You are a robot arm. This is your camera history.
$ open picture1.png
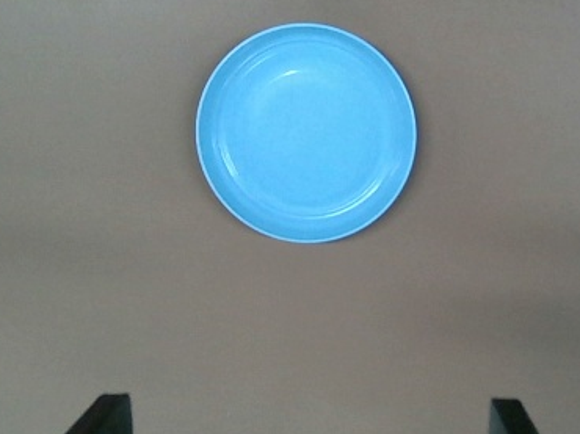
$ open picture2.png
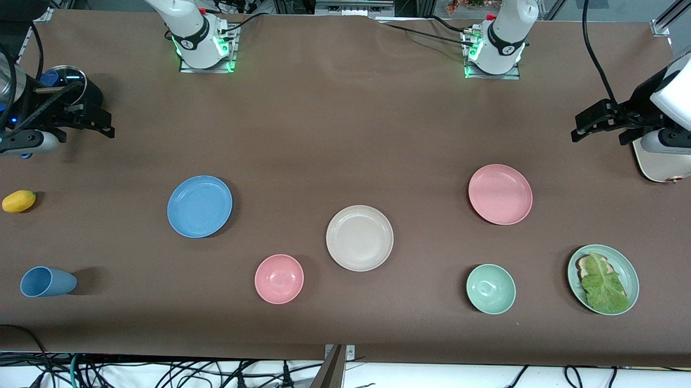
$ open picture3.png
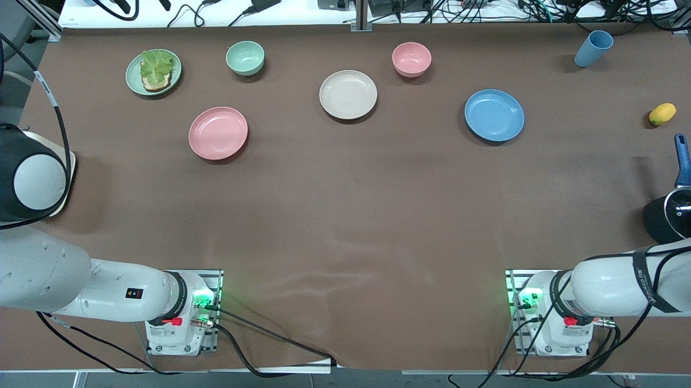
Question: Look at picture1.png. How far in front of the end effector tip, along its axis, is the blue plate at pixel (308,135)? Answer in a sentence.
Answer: The blue plate at pixel (308,135) is 410 millimetres ahead.

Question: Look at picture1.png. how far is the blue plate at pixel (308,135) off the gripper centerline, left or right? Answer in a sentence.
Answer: That's 30 millimetres left.

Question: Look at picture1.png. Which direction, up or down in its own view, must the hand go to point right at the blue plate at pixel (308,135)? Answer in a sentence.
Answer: Camera frame says up.

